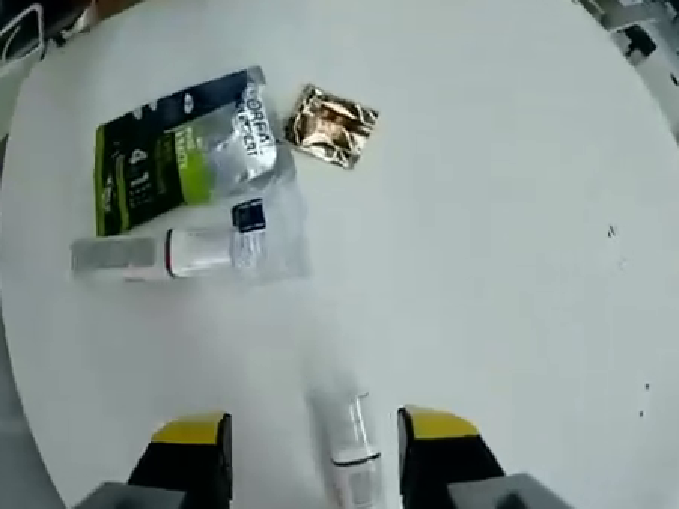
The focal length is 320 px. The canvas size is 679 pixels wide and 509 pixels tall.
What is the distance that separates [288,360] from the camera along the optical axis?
0.622 feet

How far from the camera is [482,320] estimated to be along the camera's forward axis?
0.211 metres

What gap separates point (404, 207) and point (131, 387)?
0.232 metres

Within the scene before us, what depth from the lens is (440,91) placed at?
0.256m

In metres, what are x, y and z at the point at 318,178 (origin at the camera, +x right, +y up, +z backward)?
(-0.014, 0.054, -0.220)

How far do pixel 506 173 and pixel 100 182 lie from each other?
0.340 meters

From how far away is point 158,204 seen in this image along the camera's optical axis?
19.8cm

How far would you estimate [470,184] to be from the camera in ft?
0.770

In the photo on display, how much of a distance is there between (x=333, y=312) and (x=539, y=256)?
0.179 m

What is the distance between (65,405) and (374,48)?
0.415 metres

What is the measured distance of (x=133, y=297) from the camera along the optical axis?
18.5 centimetres

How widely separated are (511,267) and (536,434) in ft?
0.472

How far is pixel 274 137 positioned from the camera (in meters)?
0.222

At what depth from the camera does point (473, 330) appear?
8.19 inches

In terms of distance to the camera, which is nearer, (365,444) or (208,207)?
(365,444)

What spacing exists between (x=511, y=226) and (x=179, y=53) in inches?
13.47

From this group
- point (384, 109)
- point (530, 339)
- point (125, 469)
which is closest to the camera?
point (125, 469)

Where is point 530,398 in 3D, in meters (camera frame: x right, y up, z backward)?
(0.156, -0.111, -0.202)

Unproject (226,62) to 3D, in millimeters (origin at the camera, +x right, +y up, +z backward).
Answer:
(-99, 178, -239)

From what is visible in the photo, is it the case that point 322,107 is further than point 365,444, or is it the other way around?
point 322,107

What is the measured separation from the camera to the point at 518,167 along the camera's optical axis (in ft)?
0.810

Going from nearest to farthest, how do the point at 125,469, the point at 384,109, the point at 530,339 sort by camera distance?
the point at 125,469 < the point at 530,339 < the point at 384,109

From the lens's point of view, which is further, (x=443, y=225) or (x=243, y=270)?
(x=443, y=225)
